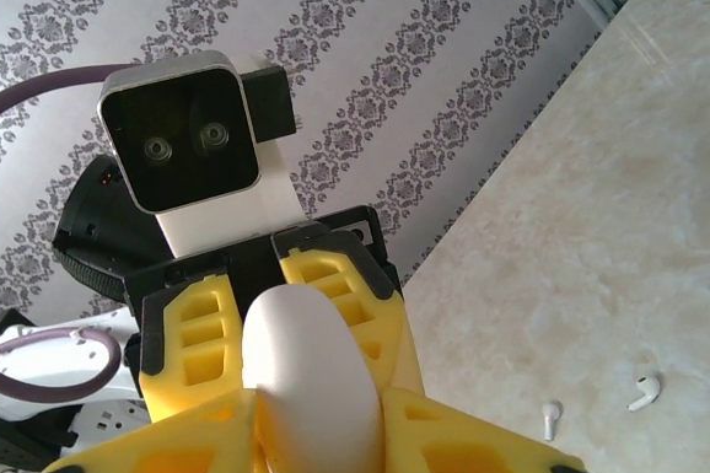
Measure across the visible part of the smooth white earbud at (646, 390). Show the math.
Actual size ≈ 2.8 cm
Edges: (640, 408), (652, 375)
Apparent size = √((652 − 640)² + (408 − 375)²) = 35 px
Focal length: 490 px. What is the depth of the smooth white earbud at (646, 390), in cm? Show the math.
Distance from the camera = focal length × actual size ÷ apparent size = 490 × 2.8 ÷ 35 = 39.2 cm
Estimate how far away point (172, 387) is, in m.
0.11
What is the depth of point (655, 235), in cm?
46.2
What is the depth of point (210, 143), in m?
0.15
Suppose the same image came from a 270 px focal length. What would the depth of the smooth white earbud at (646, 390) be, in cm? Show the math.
Distance from the camera = focal length × actual size ÷ apparent size = 270 × 2.8 ÷ 35 = 21.6 cm
